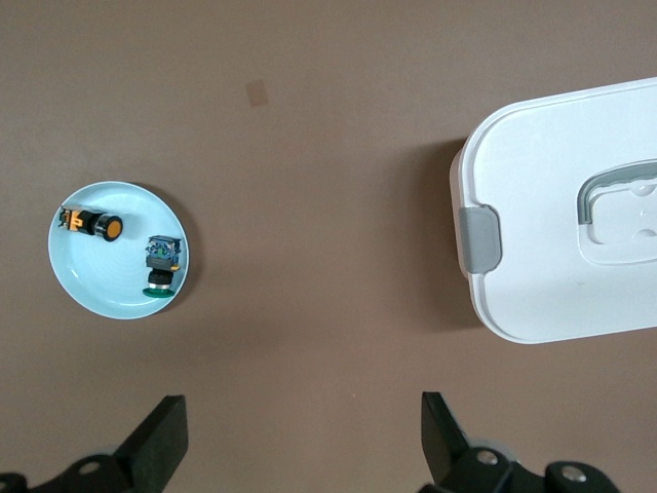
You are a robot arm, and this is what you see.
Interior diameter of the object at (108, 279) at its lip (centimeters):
16.8 cm
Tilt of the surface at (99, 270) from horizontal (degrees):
1°
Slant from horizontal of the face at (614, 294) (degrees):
2°
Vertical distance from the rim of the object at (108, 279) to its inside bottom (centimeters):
1.5 cm
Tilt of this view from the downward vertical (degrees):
10°
